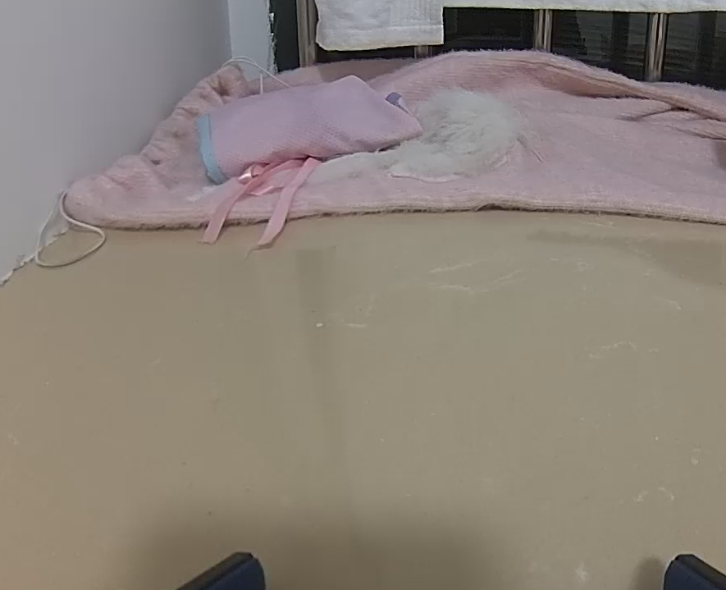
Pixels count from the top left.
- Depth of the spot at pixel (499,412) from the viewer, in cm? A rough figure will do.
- Roughly 21cm.
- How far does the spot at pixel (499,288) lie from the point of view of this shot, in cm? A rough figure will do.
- Roughly 29cm.
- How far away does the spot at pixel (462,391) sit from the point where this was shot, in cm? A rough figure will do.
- Roughly 22cm.
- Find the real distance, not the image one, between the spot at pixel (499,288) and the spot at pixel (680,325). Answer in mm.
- Roughly 88mm.
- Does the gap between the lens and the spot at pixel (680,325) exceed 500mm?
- No.
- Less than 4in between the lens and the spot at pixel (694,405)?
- No.
